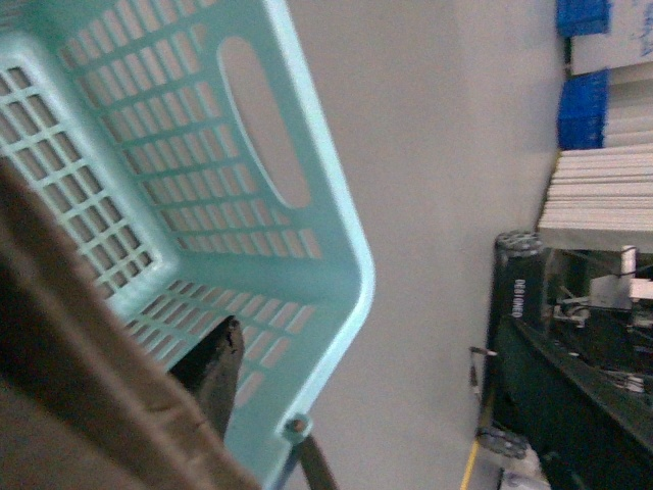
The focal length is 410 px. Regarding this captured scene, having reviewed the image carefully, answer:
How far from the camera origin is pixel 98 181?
325mm

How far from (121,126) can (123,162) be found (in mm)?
33

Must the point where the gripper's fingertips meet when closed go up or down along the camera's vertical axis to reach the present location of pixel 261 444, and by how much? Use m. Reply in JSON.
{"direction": "down", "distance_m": 0.087}

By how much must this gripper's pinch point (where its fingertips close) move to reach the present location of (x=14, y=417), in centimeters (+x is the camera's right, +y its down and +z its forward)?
(-5.4, 0.5, -4.6)

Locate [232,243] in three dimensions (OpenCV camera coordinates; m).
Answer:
(-0.076, -0.006, 0.329)

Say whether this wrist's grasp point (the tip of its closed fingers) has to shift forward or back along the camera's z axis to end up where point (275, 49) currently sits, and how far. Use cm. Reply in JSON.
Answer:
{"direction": "forward", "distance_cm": 10.7}

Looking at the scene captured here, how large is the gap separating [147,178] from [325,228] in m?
0.161

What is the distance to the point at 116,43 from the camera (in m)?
0.259

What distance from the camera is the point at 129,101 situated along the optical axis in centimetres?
28.5

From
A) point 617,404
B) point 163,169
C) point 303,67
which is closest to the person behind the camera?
point 617,404

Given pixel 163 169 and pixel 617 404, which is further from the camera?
pixel 163 169

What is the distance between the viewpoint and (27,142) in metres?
0.287

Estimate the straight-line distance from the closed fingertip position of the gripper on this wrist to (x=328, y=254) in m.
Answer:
0.181

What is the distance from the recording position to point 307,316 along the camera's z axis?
28.7cm

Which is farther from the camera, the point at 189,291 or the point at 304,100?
the point at 189,291

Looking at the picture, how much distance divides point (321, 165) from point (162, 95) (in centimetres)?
12.2

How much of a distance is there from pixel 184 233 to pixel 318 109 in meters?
0.179

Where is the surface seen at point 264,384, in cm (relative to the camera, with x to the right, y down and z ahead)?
(-3.8, 8.2, 25.1)

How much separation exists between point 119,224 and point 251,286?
123 millimetres

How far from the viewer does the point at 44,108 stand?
0.962 feet

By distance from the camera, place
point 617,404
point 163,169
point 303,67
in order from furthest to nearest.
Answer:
1. point 163,169
2. point 303,67
3. point 617,404

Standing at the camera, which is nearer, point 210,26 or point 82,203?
point 210,26

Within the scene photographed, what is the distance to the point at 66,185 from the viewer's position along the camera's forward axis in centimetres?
30.9

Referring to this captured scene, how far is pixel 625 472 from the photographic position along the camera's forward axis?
0.210 feet

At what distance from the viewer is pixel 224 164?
28.4 cm

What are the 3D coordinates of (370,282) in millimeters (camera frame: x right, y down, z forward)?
(31, 22, 281)
